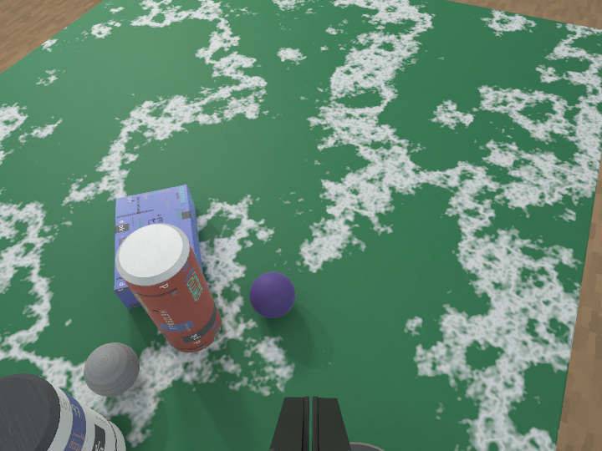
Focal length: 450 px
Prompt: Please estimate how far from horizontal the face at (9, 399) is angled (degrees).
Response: 0

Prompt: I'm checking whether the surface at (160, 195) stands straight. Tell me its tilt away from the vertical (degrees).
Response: 90

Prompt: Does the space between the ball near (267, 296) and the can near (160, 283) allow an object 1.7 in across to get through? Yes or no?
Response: no

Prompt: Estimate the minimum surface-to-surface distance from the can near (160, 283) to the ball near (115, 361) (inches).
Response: 1.1

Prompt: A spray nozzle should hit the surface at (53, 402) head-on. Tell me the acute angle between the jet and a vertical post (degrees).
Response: 46

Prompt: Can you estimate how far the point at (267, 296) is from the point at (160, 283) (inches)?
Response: 4.5

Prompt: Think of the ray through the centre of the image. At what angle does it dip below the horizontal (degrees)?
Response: 54

